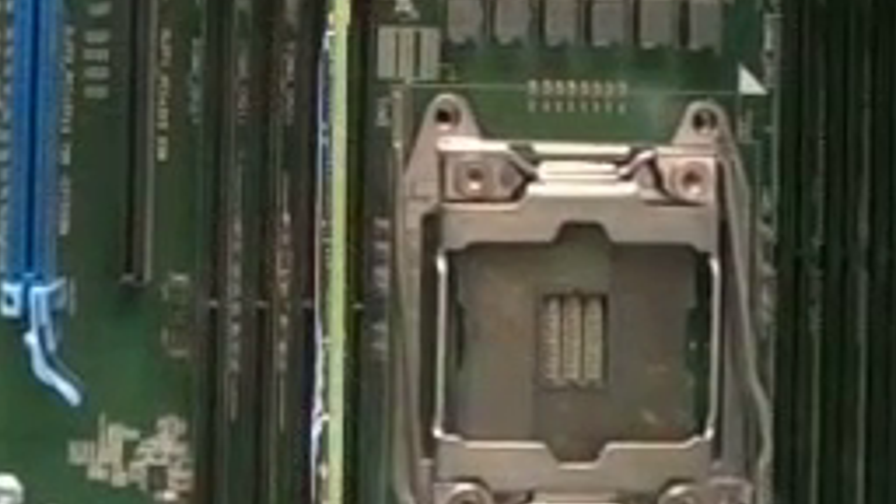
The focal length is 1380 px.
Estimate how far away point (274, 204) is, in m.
0.293
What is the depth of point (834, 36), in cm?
29.8
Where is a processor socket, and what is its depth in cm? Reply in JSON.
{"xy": [582, 404], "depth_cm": 29.4}
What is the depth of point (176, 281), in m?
0.295
